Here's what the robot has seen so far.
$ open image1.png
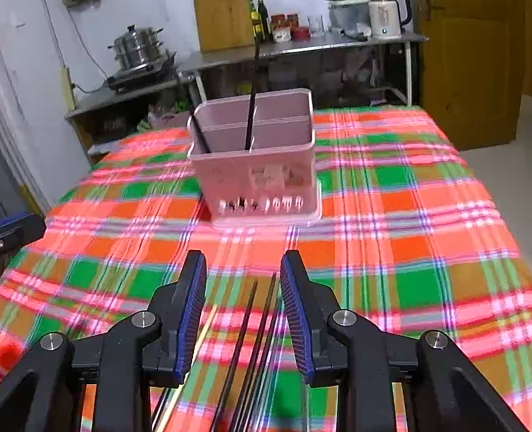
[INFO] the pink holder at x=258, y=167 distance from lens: 35 cm.
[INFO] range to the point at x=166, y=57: 138 cm.
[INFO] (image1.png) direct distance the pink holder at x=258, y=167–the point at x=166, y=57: 137 cm.
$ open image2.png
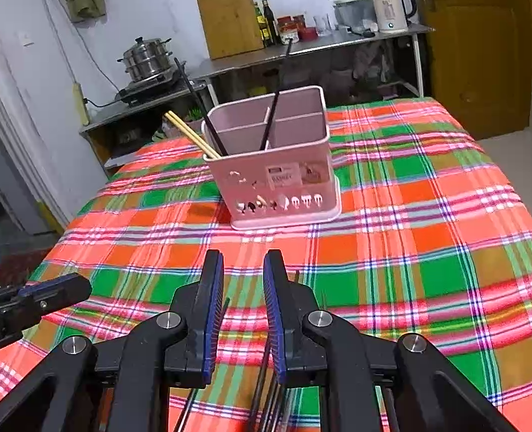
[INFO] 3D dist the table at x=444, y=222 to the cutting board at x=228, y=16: 163 cm.
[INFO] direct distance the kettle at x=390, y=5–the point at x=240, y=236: 129 cm.
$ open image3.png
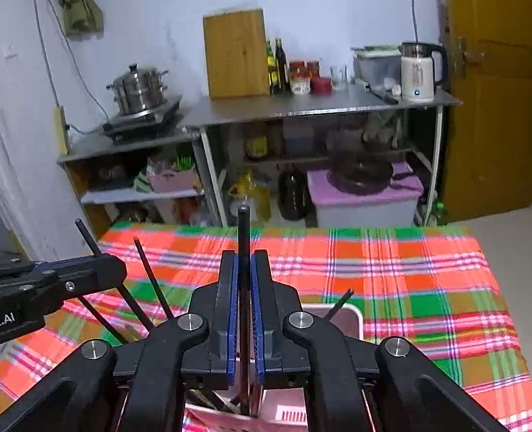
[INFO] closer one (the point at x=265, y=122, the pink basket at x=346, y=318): The pink basket at x=346, y=318.
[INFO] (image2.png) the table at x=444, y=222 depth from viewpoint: 32 cm.
